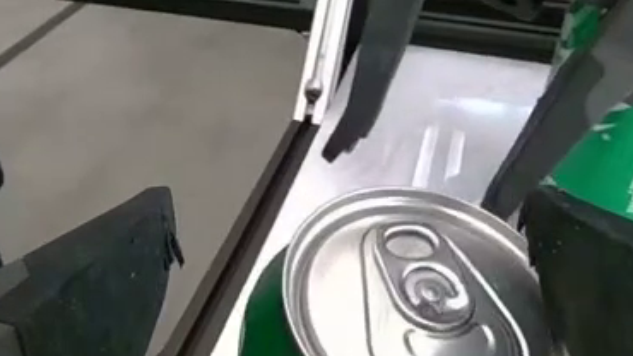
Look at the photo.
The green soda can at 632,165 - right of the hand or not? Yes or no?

yes

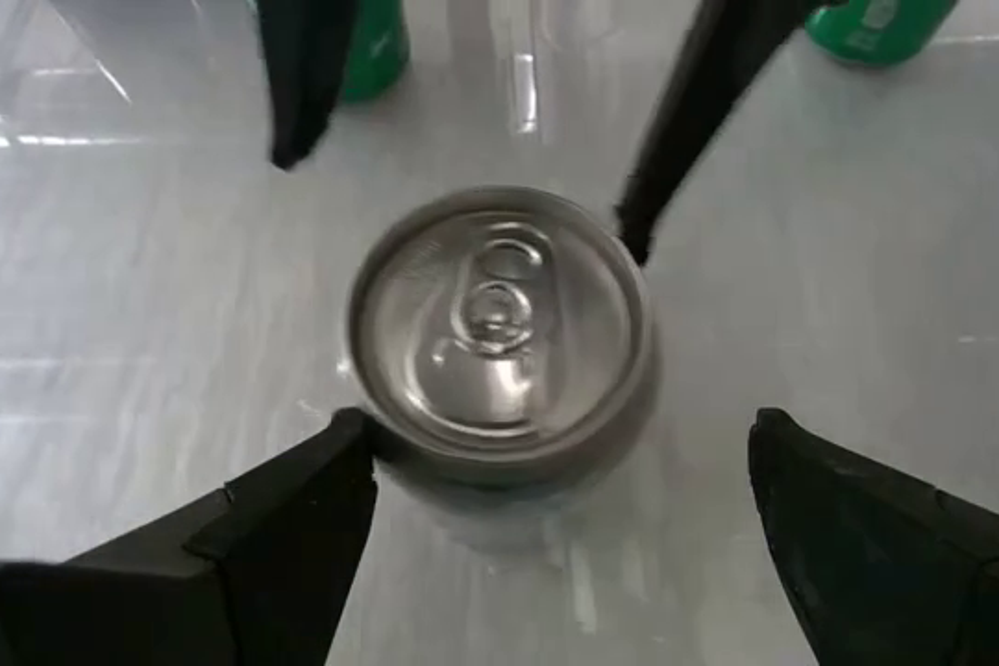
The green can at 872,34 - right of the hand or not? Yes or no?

yes

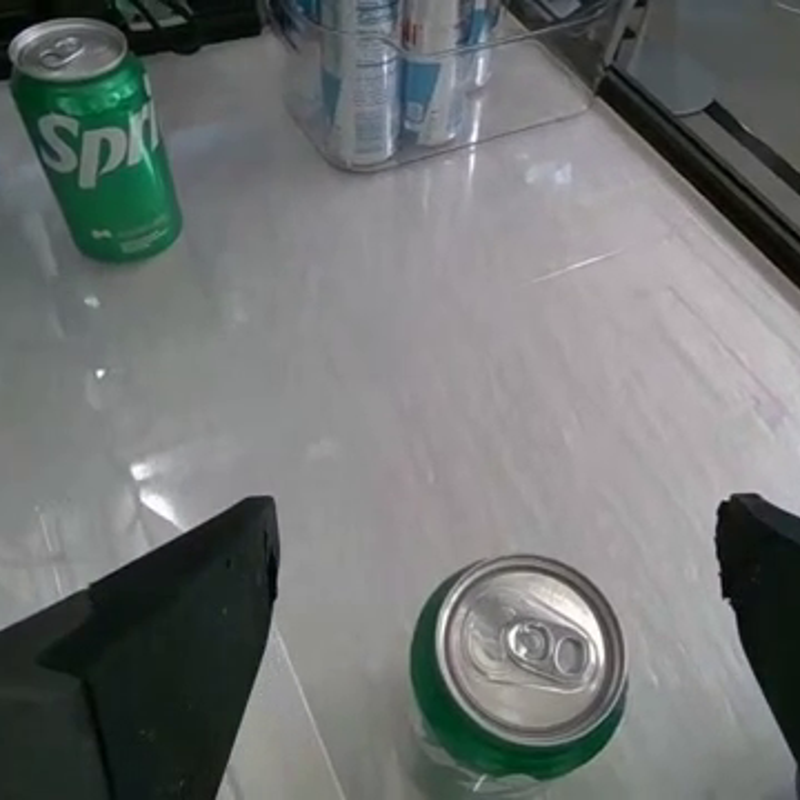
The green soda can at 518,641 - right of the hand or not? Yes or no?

yes

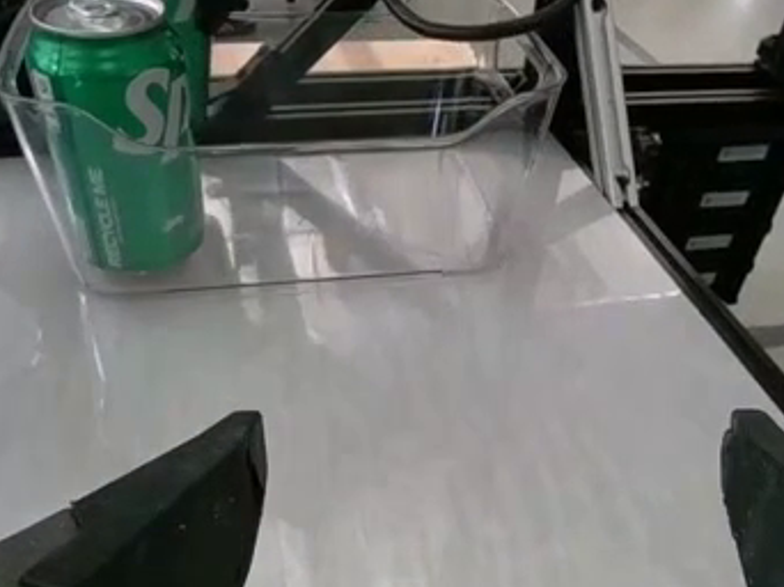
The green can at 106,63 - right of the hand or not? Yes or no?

no

